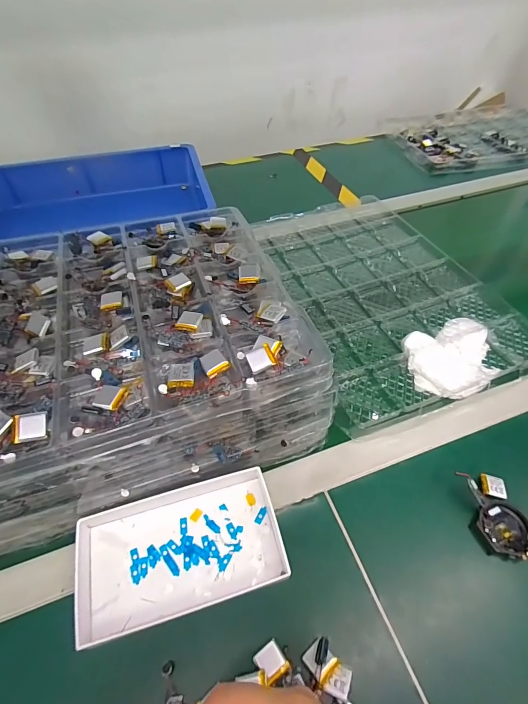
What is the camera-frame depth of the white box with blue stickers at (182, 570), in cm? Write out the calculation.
Edge pixels: (73, 588), (278, 522)
Real size parallel to the image plane ≈ 19.6 cm
Size in the image = sqrt((278 - 73)^2 + (588 - 522)^2) = 215 px
Focal length ≈ 370 px
Distance from the camera = focal length * real size / size in the image = 370 * 19.6 / 215 = 33.7 cm
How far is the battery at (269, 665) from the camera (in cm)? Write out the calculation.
Edge pixels: (261, 648), (281, 679)
Real size parallel to the image plane ≈ 2.9 cm
Size in the image = sqrt((281 - 261)^2 + (679 - 648)^2) = 37 px
Distance from the camera = focal length * real size / size in the image = 370 * 2.9 / 37 = 29.0 cm
